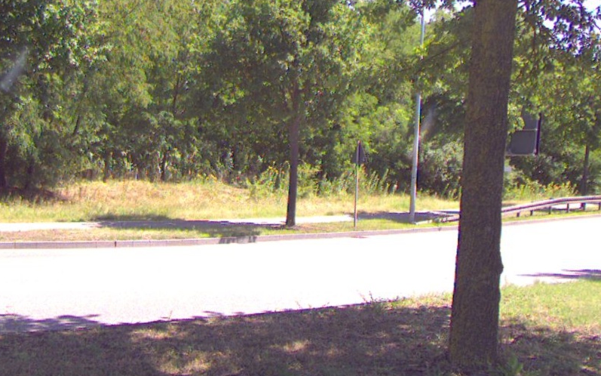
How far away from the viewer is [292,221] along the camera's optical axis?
23.8 meters

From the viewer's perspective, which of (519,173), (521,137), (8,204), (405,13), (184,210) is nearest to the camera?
(405,13)

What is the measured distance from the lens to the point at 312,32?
23124mm

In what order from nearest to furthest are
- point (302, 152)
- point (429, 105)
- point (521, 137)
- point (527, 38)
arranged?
point (527, 38)
point (429, 105)
point (521, 137)
point (302, 152)

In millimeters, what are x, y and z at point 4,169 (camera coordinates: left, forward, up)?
(11605, 27792, 706)

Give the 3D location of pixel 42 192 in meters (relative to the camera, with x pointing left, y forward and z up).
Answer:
(10.05, 27.81, -0.17)

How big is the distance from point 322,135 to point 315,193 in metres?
3.89

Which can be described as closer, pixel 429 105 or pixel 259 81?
pixel 259 81

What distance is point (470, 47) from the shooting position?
5658 mm

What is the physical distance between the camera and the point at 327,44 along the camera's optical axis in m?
22.4

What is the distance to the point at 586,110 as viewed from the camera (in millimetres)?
40400

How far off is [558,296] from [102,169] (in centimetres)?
2912

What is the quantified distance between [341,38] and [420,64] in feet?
43.5

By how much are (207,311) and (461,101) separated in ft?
13.2

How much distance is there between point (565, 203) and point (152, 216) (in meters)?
25.1

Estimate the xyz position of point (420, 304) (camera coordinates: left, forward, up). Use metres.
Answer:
(-1.27, 8.71, -1.24)

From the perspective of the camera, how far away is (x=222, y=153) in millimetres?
48829

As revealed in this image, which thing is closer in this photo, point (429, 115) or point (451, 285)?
point (451, 285)

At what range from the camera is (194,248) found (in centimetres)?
1695

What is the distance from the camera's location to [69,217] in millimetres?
21807

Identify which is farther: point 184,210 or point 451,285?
point 184,210

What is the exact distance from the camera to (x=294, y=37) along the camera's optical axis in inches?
863

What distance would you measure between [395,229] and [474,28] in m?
20.0
